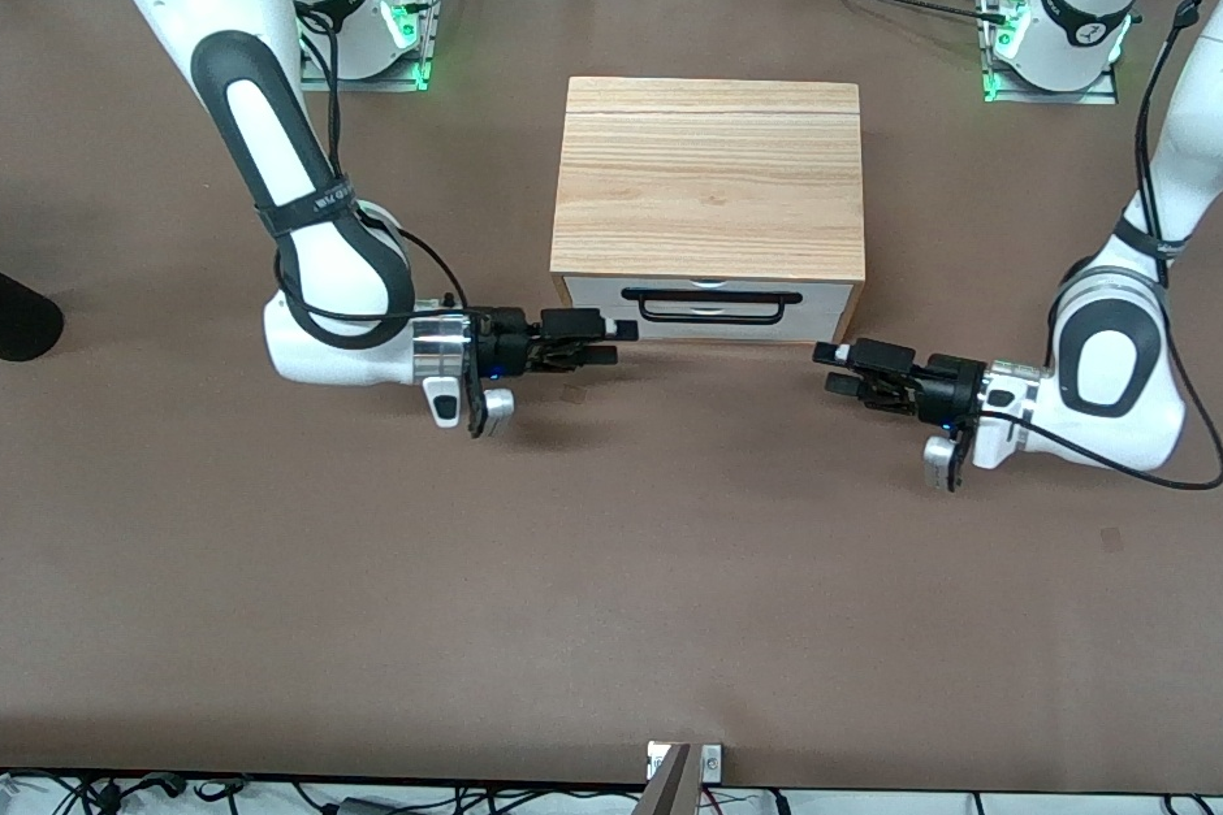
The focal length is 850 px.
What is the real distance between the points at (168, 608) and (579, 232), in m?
0.677
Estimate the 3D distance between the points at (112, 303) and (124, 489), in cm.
26.9
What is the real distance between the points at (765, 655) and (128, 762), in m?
0.739
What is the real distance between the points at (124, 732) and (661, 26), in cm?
116.3
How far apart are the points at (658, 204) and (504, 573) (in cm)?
48.2
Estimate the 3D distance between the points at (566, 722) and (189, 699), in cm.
44.4
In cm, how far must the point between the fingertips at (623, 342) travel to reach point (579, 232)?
13.3
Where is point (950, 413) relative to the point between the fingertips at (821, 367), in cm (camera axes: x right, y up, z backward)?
11.8, -4.8, 7.7
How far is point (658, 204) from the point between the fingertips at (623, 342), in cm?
16.2
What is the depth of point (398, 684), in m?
0.995
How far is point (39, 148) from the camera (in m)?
1.236
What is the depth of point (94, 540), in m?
1.052
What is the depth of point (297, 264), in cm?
67.7
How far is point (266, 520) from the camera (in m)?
1.058
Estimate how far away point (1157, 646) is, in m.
1.007
